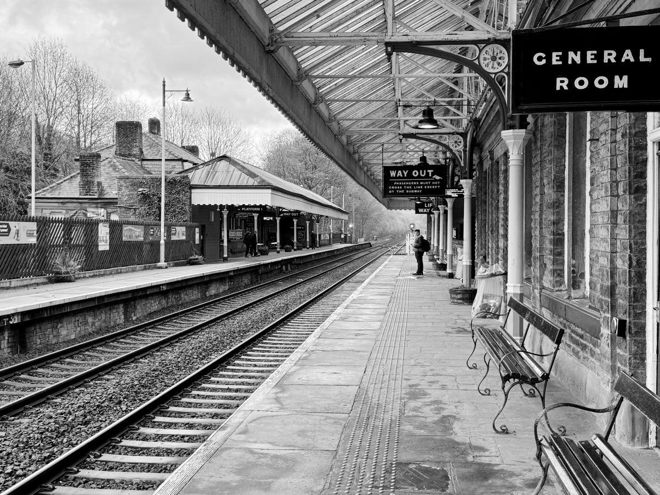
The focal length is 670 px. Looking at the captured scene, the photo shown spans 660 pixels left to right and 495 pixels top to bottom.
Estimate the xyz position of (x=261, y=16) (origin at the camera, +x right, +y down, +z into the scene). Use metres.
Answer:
(-0.72, -2.43, 7.05)

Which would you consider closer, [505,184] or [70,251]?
[505,184]

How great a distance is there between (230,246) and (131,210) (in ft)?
31.5

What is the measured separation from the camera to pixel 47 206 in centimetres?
3077

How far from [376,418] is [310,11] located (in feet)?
14.5

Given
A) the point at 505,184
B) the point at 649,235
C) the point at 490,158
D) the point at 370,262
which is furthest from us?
the point at 370,262

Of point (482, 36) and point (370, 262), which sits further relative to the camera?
point (370, 262)

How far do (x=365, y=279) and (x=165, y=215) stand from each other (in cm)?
907

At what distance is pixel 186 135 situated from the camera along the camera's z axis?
213ft

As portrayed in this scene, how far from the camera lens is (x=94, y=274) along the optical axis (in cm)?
1919

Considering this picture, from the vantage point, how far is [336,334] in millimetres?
10133

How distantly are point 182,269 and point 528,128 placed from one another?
55.4 feet

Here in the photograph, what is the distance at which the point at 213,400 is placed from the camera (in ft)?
23.1

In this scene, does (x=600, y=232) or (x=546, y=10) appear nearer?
(x=600, y=232)

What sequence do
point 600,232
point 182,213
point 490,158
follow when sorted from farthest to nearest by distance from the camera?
point 182,213, point 490,158, point 600,232

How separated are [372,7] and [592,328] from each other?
502cm

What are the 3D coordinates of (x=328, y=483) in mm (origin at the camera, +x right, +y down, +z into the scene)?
(-11, 1397, 3963)

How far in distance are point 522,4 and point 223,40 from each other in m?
4.27

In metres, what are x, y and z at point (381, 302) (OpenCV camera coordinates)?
(1.15, 1.23, 14.97)

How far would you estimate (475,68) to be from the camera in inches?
286

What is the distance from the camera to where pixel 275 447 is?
4637 millimetres

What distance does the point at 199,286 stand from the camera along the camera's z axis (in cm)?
2003

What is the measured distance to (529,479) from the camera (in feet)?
13.0
